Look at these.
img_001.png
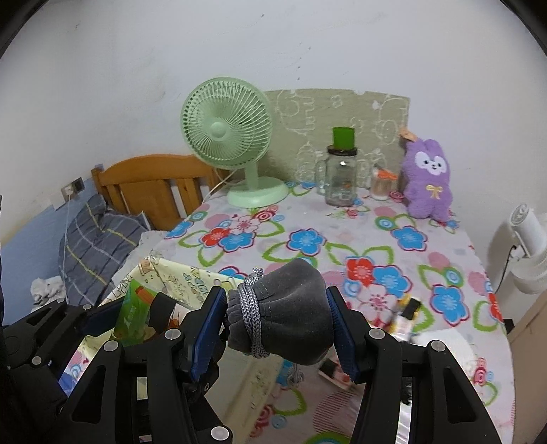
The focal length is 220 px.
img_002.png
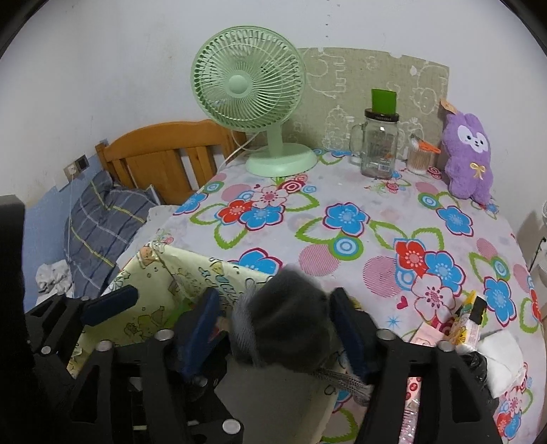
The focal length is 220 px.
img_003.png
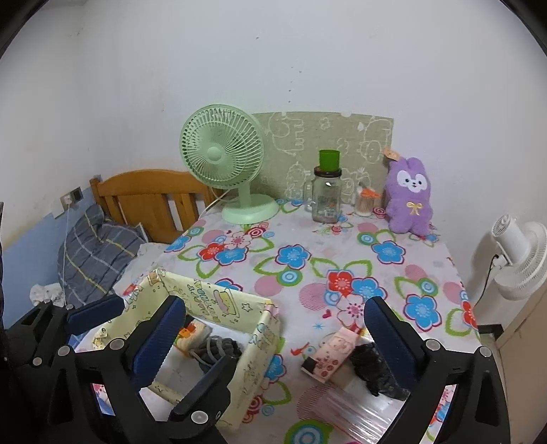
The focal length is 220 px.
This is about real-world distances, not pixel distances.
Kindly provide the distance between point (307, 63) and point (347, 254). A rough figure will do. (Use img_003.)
21 inches
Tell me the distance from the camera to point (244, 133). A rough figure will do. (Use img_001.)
16 inches
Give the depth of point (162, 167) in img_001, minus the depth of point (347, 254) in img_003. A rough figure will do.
13 inches
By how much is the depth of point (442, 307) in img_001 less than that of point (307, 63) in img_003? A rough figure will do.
10 inches
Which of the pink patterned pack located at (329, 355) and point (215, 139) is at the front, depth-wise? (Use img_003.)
the pink patterned pack located at (329, 355)
